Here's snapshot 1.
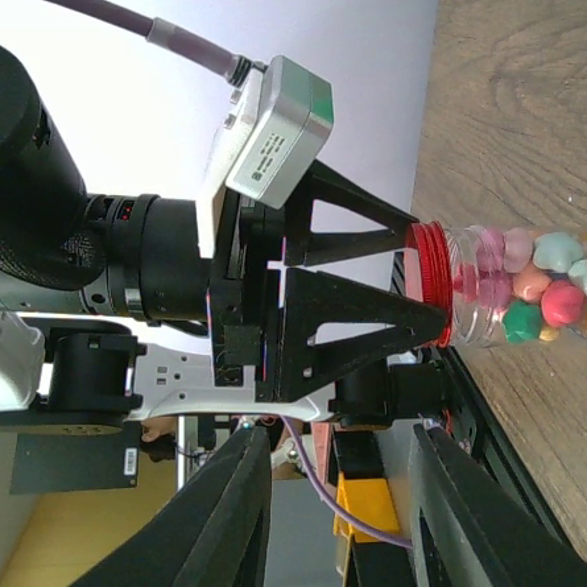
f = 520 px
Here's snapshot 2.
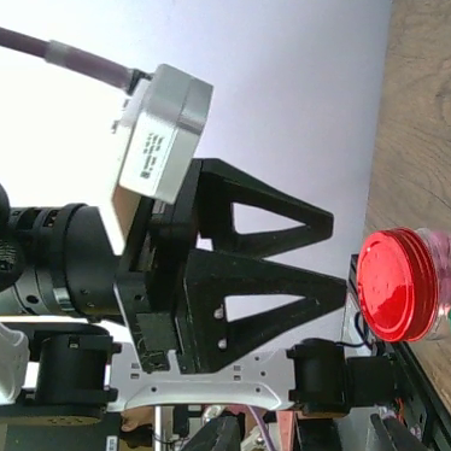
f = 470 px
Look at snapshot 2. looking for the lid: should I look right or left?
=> Right.
